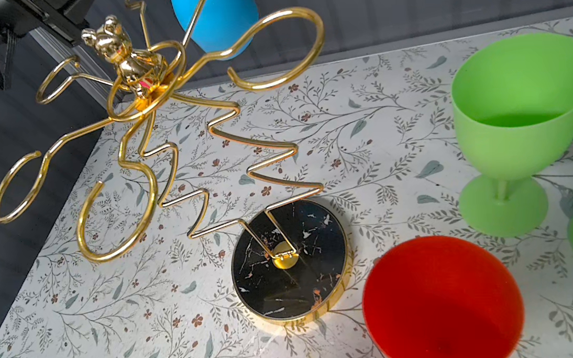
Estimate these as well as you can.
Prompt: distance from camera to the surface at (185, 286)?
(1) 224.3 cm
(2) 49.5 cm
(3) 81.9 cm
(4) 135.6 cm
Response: 2

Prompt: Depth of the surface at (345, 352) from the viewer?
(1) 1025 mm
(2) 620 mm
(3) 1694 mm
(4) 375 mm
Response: 4

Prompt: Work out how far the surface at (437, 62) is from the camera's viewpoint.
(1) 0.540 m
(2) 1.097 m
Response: 1

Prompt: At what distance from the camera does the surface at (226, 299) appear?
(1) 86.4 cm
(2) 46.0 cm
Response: 2

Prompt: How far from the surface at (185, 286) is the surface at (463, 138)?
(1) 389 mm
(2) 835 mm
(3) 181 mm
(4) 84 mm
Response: 1

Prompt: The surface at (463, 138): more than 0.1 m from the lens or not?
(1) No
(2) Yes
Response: 2

